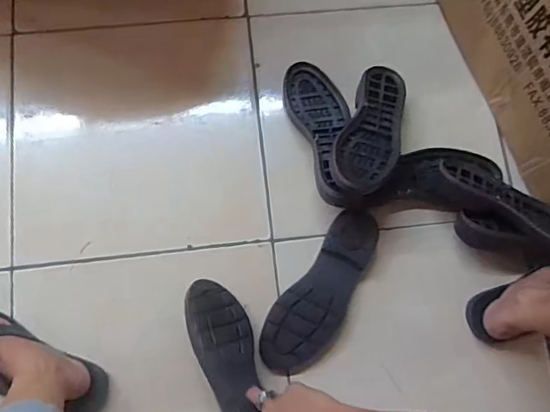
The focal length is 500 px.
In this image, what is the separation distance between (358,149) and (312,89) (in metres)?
0.172

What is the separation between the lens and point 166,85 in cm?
92.6

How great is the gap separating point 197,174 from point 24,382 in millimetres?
383

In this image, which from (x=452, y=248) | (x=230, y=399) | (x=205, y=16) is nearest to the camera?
(x=230, y=399)

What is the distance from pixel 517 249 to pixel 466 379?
217 millimetres

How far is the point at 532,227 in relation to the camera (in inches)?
29.32

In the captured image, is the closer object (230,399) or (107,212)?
(230,399)

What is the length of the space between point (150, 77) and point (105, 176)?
226 millimetres

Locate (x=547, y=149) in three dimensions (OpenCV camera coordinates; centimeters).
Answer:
(41.0, -8.4, 75.8)

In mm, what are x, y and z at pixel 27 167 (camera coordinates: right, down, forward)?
(-398, -62, 811)

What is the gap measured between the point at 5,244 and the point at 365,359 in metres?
0.582

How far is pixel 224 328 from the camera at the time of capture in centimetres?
70.3

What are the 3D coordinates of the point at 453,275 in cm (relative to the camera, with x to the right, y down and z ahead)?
(28.5, 11.0, 80.3)

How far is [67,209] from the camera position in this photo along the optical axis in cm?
79.6

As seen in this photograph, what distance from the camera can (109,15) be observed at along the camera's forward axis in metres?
0.912

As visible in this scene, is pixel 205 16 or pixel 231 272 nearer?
pixel 231 272

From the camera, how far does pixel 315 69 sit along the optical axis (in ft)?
2.823

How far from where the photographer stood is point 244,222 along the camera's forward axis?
31.93 inches

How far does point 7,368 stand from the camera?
0.662 meters

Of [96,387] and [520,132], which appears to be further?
[520,132]

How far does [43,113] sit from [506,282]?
2.619ft

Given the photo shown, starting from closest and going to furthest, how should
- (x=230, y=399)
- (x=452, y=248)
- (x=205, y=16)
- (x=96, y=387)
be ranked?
(x=230, y=399), (x=96, y=387), (x=452, y=248), (x=205, y=16)

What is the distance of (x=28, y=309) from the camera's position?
763mm
